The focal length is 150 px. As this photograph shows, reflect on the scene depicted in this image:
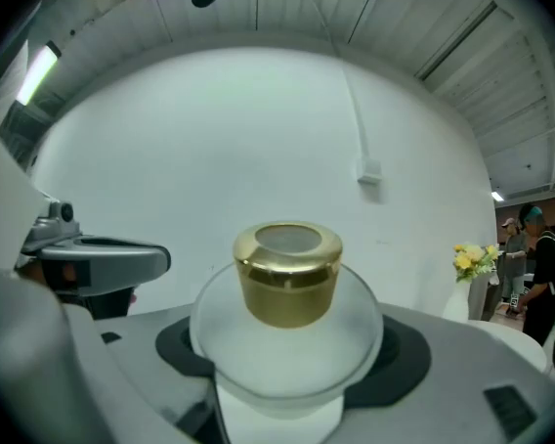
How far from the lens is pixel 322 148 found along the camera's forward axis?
1.574 feet

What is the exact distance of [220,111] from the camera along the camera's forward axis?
476 mm

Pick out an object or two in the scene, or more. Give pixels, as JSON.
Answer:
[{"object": "gold cap", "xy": [288, 273]}, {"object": "bottle", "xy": [287, 298]}]

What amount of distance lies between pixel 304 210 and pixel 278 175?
0.454 ft

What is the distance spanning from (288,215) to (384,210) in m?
0.361

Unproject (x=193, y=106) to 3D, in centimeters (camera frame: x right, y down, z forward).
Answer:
(-34.8, -47.3, 47.5)

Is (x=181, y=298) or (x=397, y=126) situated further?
(x=397, y=126)

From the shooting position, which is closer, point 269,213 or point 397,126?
point 269,213

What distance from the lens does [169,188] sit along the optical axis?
17.09 inches

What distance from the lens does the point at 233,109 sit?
48.0 cm

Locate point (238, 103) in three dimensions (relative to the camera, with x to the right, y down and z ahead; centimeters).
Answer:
(-15.7, -46.6, 48.5)

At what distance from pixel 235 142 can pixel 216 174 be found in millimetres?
132

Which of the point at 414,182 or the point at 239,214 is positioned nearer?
the point at 239,214

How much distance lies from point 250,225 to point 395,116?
0.885 metres

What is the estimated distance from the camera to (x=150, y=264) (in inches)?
3.77

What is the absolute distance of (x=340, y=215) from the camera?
0.456m

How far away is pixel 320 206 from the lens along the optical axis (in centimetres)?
45.6

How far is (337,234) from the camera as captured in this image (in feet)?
1.474
